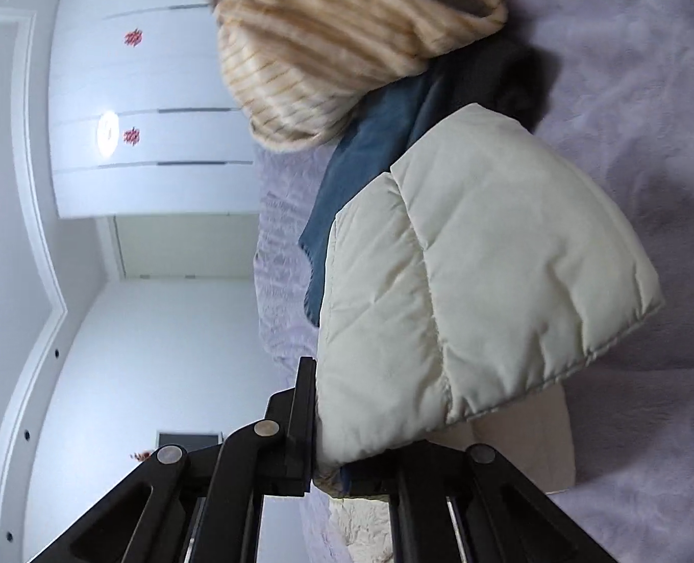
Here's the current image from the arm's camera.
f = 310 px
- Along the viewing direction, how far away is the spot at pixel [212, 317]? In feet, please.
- 8.2 feet
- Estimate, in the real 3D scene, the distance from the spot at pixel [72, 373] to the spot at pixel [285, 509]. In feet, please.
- 6.0 feet
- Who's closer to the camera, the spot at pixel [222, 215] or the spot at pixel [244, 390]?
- the spot at pixel [244, 390]
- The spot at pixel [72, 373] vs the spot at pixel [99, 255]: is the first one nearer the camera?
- yep
